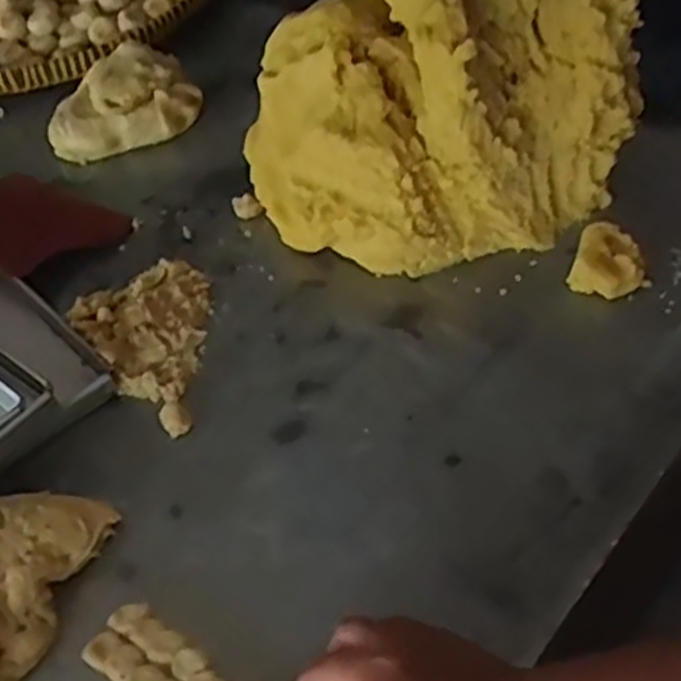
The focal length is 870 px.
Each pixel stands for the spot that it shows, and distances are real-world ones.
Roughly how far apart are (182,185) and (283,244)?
0.153 m

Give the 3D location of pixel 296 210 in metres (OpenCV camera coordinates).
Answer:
(-0.039, -0.115, 0.772)

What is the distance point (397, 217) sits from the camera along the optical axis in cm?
73.6

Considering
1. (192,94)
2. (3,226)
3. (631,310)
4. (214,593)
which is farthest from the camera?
(192,94)

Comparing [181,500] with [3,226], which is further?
[3,226]

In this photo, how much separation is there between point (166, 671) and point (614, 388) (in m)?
0.375

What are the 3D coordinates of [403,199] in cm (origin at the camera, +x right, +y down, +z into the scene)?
(5.2, -11.7, 73.3)

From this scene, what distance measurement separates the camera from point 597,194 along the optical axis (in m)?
0.782

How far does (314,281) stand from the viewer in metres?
0.763

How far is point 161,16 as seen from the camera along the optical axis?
3.429 ft

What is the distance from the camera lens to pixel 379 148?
0.729 m

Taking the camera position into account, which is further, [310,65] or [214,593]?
[310,65]

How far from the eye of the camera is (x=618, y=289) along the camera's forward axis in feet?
2.298

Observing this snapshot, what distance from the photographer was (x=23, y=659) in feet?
1.792

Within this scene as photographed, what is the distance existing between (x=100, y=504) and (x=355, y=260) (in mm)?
304

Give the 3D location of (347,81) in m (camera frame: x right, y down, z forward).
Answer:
(0.006, -0.219, 0.745)

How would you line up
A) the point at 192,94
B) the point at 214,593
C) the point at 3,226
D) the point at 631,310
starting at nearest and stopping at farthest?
the point at 214,593 → the point at 631,310 → the point at 3,226 → the point at 192,94

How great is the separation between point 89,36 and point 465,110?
1.845 feet

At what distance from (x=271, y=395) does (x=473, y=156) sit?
25.7cm

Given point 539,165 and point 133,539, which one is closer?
point 133,539

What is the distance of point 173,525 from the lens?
0.616 m

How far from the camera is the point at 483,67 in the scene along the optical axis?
723 millimetres

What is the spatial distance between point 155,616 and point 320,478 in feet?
0.485
